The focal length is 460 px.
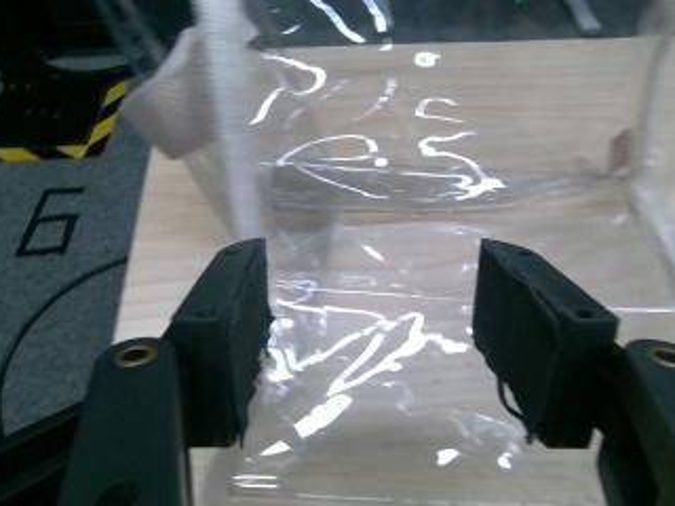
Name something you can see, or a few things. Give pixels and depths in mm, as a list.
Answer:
- bag [437, 201]: 287 mm

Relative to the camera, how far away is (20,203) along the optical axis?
1102 millimetres

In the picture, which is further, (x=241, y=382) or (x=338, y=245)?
(x=338, y=245)

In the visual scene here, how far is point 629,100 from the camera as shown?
35.9cm

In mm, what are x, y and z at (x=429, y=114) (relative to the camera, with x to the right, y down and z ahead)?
(67, -102, 337)

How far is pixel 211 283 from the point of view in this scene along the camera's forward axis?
0.083m

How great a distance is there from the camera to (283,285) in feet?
0.818

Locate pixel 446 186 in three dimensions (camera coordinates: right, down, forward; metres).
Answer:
(0.069, -0.043, 0.294)

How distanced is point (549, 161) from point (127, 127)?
1246 mm

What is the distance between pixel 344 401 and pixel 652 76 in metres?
0.376

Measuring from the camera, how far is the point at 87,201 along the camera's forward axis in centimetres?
111.1

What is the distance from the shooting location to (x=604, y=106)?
1.160 ft

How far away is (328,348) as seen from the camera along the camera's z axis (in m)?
0.228

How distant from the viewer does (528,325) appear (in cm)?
8.2

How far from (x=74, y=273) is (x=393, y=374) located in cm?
97.5

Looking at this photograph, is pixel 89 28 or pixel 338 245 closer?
pixel 338 245

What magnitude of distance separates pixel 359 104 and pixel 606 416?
0.304m

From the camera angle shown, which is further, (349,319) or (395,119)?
(395,119)
